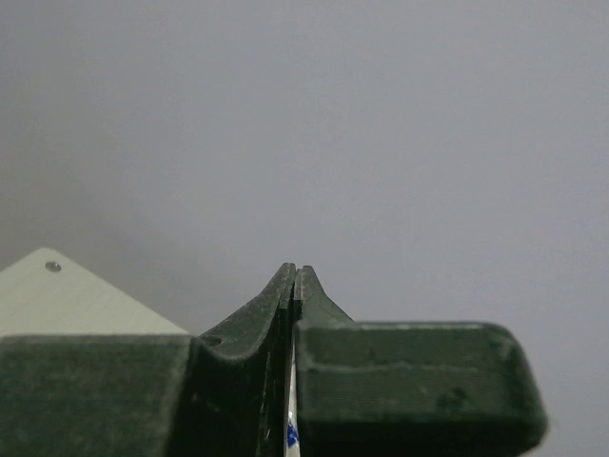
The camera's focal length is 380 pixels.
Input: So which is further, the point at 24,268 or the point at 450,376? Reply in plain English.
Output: My answer is the point at 24,268.
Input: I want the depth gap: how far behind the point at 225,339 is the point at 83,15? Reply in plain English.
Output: 9.3 inches more distance.
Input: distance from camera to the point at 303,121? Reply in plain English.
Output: That's 13.7 inches.
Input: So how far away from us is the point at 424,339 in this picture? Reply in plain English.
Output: 1.3 inches from the camera.
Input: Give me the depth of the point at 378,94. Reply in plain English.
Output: Somewhere near 13.4 inches.
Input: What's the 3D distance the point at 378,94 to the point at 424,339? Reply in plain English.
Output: About 13.3 inches, straight-line.
